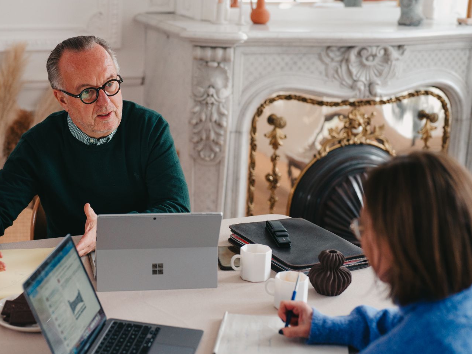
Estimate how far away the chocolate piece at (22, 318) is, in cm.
131.0
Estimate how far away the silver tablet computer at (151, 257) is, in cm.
148.9
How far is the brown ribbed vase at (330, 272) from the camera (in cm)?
146.2
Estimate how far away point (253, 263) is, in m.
1.540
